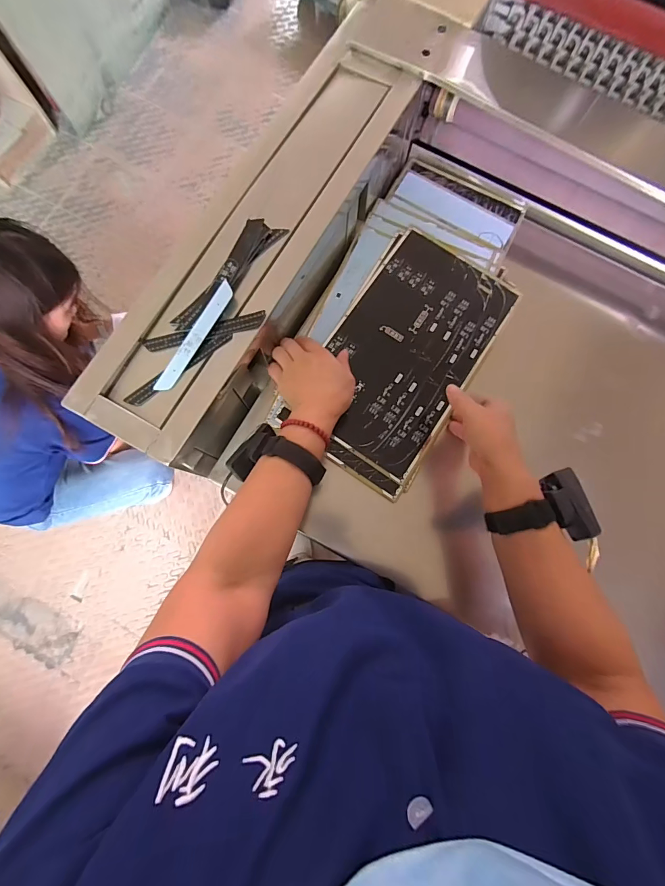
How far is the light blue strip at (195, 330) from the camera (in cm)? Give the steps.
Edges: (230, 285), (159, 392)
Real size ≈ 14.4 cm
Apparent size = √((230 − 159)² + (392 − 285)²) = 128 px
Focal length ≈ 380 px
Depth = focal length × real size ÷ apparent size = 380 × 14.4 ÷ 128 = 42.8 cm
